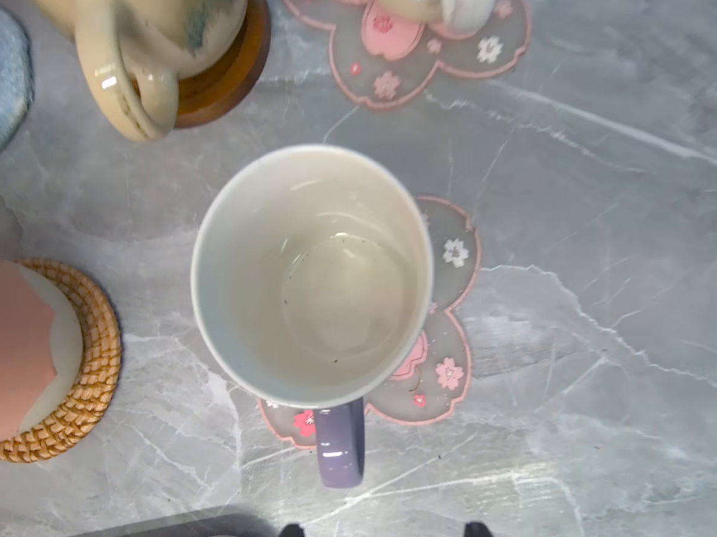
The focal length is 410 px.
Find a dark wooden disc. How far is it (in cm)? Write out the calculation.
Location: (249, 52)
Edges: (187, 128), (268, 6)
Size in the image = √((268 − 187)² + (128 − 6)²) = 146 px
True size ≈ 8.2 cm
Depth = focal length × true size ÷ size in the image = 410 × 8.2 ÷ 146 = 23.0 cm
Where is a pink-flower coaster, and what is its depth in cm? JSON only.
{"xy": [401, 76], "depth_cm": 24.2}
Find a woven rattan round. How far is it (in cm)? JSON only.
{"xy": [94, 362], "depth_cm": 23.1}
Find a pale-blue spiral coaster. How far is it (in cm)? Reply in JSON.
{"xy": [8, 82], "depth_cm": 24.6}
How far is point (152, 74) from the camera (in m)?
0.19
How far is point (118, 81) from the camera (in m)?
0.17
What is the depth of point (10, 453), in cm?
22.9
